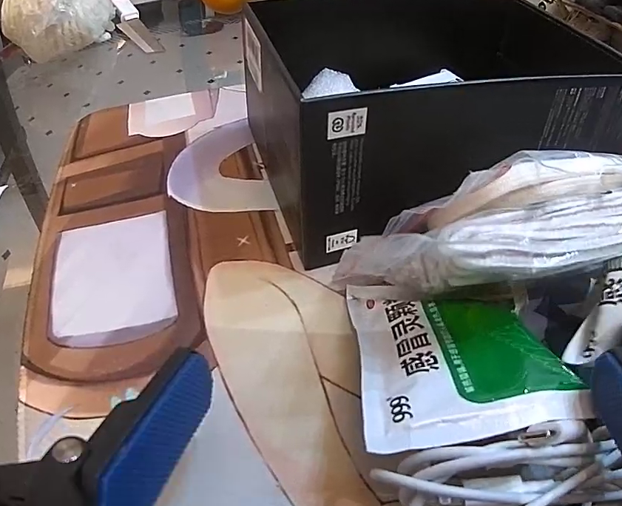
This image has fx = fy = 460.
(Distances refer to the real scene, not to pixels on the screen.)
Between pixel (123, 397) and pixel (101, 332), what's the distance? Tell me briefly. -> 0.030 m
Compare the depth of pixel (134, 66) and pixel (295, 336). Which is farther? Tell me briefly. -> It's pixel (134, 66).
How far does pixel (291, 473) lie from the point of view of this shot? Tell me briefly. -> About 0.126 m from the camera.
